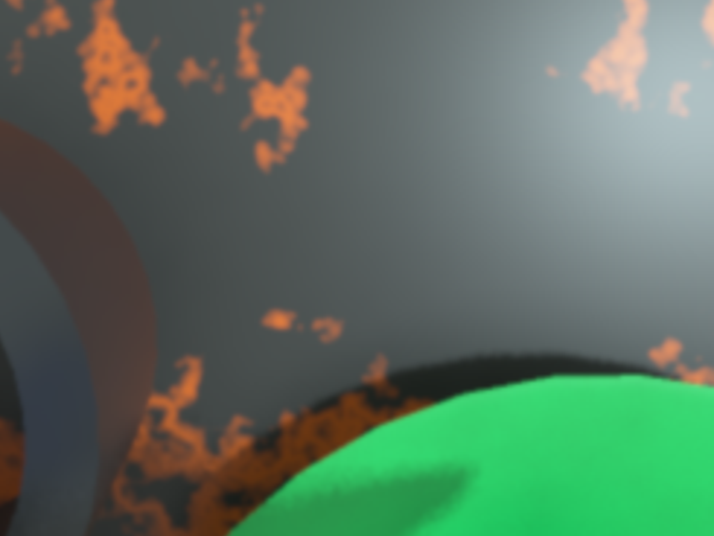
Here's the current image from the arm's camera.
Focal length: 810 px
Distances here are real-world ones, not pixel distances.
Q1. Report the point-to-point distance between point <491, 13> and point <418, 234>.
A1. 1.9 inches.

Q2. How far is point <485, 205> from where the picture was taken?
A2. 6.6 inches.

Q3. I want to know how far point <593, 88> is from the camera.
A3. 6.4 inches.

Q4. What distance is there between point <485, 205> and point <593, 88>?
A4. 1.3 inches.

